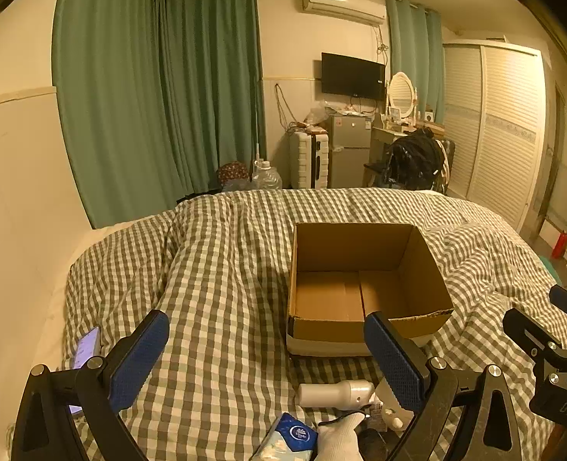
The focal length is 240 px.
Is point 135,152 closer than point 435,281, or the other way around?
point 435,281

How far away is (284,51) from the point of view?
1787 millimetres

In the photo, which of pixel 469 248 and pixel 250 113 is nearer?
pixel 469 248

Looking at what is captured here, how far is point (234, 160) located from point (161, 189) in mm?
1000

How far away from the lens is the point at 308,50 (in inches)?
70.89

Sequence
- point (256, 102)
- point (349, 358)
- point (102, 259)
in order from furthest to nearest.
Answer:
point (256, 102)
point (102, 259)
point (349, 358)

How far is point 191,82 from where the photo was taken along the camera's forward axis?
1.78 m

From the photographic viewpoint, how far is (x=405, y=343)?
0.251 feet

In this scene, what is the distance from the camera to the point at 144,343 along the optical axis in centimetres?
7.3

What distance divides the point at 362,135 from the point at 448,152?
3.876 ft

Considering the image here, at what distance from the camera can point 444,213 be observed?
0.62 metres

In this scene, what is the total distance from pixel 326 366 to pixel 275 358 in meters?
0.08

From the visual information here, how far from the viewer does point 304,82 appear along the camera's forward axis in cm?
197.0

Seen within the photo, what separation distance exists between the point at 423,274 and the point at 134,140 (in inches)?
58.12

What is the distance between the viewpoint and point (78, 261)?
44.2cm

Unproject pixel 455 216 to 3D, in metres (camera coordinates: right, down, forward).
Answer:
(0.550, -0.052, 0.608)

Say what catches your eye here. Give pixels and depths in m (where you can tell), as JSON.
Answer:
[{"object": "blue tissue pack", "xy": [286, 445], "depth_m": 0.159}, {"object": "small fridge", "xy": [348, 151], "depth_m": 2.005}, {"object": "bed stand green curtains", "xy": [159, 97], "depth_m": 1.639}, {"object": "lit phone", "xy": [85, 347], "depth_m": 0.241}, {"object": "white bottle", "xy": [336, 394], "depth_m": 0.232}, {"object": "white glove", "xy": [340, 444]}]

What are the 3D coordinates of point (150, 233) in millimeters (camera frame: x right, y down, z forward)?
(-304, 2, 483)
